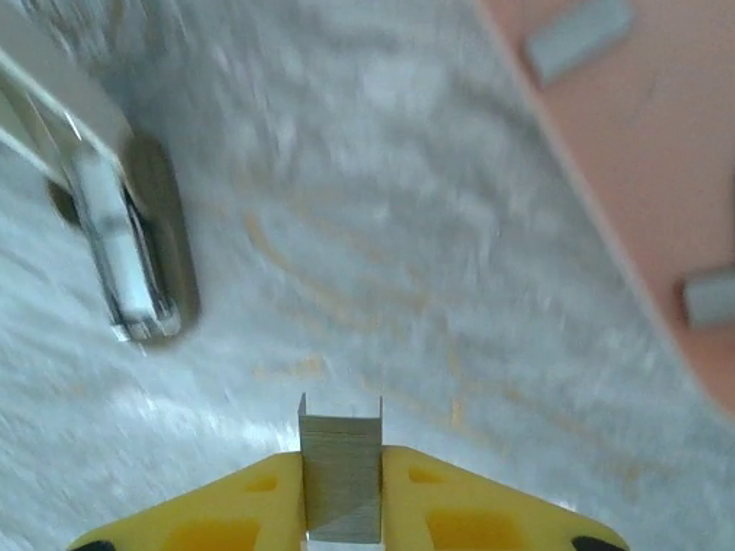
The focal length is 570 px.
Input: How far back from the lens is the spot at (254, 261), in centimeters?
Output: Roughly 17.4 centimeters
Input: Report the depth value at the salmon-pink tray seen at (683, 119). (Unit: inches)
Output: Roughly 5.9 inches
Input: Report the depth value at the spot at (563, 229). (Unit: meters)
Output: Roughly 0.160 meters
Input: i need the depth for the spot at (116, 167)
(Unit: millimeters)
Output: Roughly 152 millimeters
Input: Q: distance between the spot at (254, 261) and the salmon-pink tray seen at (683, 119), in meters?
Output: Roughly 0.125 meters
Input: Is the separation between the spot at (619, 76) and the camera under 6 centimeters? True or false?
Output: False
